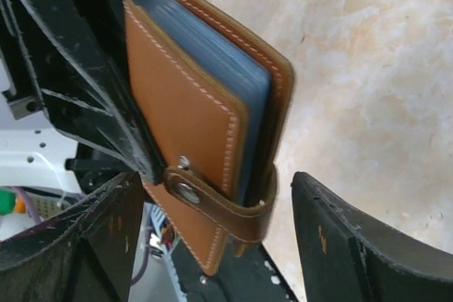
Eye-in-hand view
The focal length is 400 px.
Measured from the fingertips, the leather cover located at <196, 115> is 3.4 cm away.
